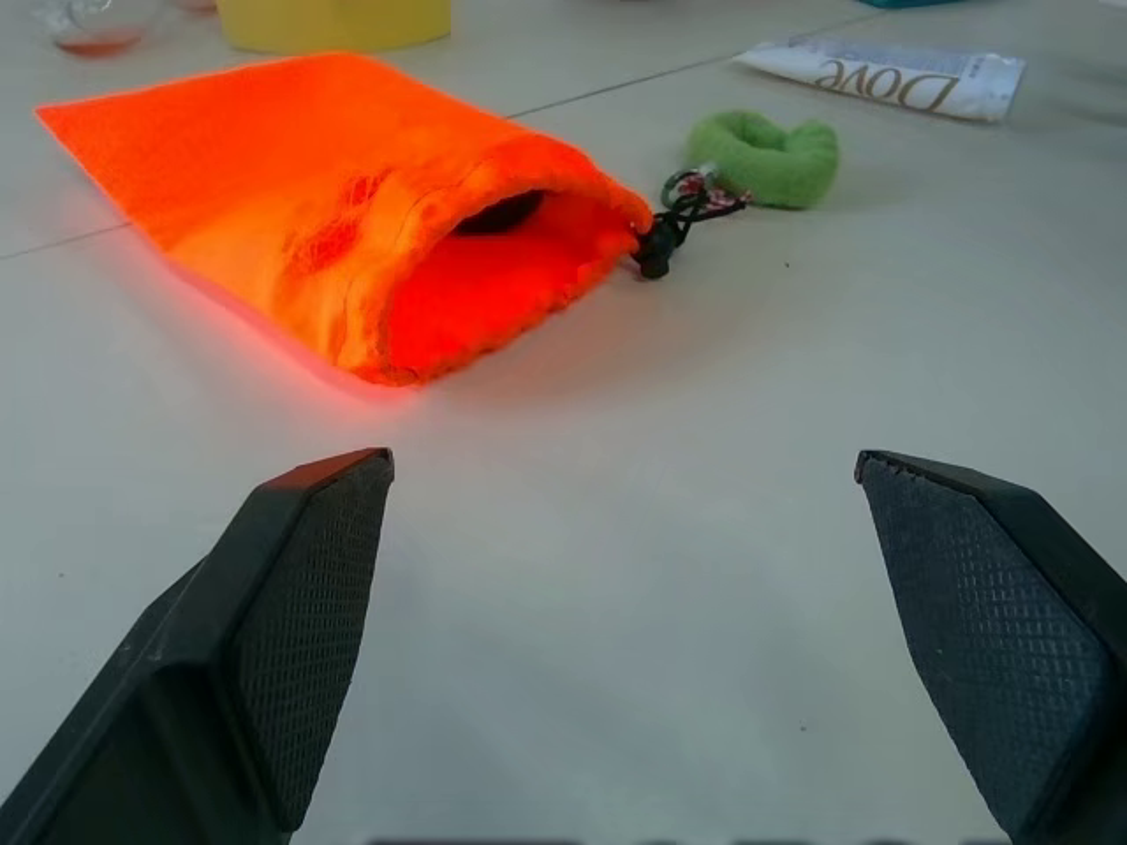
how far away is the white tube at pixel (972, 87) from the fuzzy green charm at pixel (784, 168)
(in centimeters) Round it. Leave out the unit. -> 17
Does the fuzzy green charm at pixel (784, 168) measure wider than 9.6 centimeters across? -> no
Okay, and how long is the white tube at pixel (972, 87)? (in centimeters) Round it. Leave out the unit. -> 15
which of the fuzzy green charm at pixel (784, 168) and the white tube at pixel (972, 87) does the camera see from farther away -> white tube
